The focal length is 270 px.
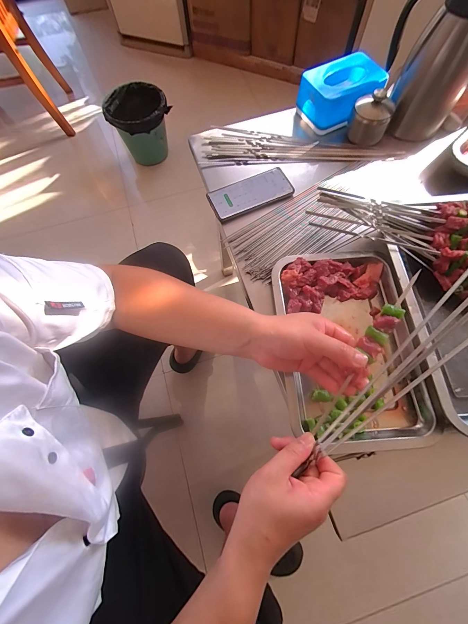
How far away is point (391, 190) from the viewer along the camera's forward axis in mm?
595

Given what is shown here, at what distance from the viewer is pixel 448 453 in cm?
39.2

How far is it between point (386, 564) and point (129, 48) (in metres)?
2.914

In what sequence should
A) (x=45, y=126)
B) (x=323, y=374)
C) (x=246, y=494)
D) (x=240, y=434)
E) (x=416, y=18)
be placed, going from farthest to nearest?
(x=45, y=126)
(x=240, y=434)
(x=416, y=18)
(x=323, y=374)
(x=246, y=494)

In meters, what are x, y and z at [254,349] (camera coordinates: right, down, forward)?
(0.027, 0.048, 0.357)

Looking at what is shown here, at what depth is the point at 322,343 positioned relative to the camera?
0.318 metres

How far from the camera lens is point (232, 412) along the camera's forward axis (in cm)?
92.7

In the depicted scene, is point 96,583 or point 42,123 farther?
point 42,123

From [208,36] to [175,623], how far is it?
2230 millimetres

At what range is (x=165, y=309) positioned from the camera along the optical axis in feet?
1.235

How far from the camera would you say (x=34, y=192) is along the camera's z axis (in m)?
1.336

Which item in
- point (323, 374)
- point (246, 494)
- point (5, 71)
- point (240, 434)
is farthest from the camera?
point (5, 71)

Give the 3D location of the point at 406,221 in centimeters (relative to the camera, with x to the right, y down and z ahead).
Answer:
(29.7, -15.7, 47.4)

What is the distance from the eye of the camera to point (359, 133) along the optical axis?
0.590 metres

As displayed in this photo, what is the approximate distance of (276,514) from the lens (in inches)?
10.68

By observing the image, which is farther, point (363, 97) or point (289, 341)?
point (363, 97)

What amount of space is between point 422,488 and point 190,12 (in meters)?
2.174

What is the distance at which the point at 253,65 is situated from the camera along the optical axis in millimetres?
1592

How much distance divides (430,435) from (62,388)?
48.4cm

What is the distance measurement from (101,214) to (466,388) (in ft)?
4.792

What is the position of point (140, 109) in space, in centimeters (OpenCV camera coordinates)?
(-42.6, -91.9, 124.8)

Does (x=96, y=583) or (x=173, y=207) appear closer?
(x=96, y=583)

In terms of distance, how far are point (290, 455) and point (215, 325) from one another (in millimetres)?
177
